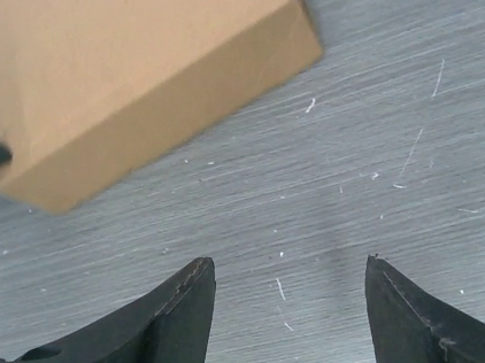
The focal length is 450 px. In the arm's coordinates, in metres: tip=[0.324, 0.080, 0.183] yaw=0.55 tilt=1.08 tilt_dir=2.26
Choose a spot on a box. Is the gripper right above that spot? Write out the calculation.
Box: pixel (128, 56)
Going straight down, the gripper lands at: (353, 282)
Offset right in the picture ≈ -0.139 m
Offset up in the picture ≈ 0.151 m
Picture right, in the arm's axes = (cos(yaw), sin(yaw)) = (cos(0.55), sin(0.55)) = (0.853, 0.523)
Picture up, in the arm's axes = (-sin(yaw), cos(yaw)) = (-0.523, 0.853)
Move = offset right × picture right + offset up × picture up = -0.139 × (0.853, 0.523) + 0.151 × (-0.523, 0.853) = (-0.198, 0.056) m
Goal = tip + move = (0.324, 0.080) + (-0.198, 0.056) = (0.126, 0.136) m
Distance to move = √((-0.198)² + 0.056²) = 0.206 m
Lined up (within 0.02 m)? 0.206 ≥ 0.02, so no
